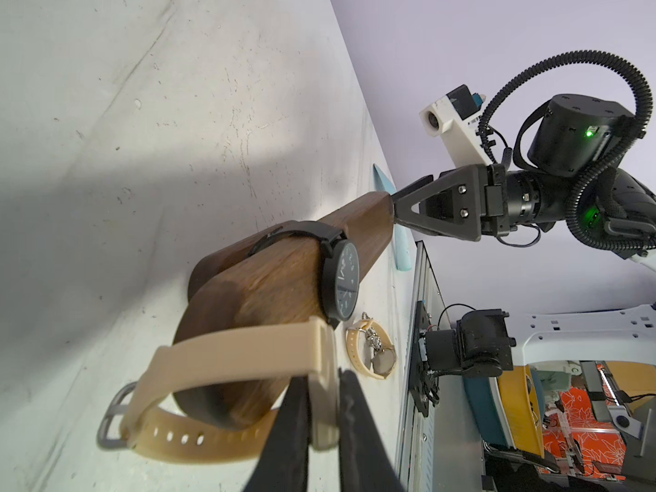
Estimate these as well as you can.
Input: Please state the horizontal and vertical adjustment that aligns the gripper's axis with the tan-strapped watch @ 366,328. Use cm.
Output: right 4.5cm; down 17.7cm
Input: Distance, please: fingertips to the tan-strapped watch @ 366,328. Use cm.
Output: 26.6cm
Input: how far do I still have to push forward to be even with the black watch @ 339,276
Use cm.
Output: 6.2cm
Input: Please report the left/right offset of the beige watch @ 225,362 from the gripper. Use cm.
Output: left 2.7cm
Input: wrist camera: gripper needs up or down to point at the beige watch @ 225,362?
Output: up
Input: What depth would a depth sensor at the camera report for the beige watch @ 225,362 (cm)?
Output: 8.3cm
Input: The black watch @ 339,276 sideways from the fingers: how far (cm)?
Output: right 0.6cm
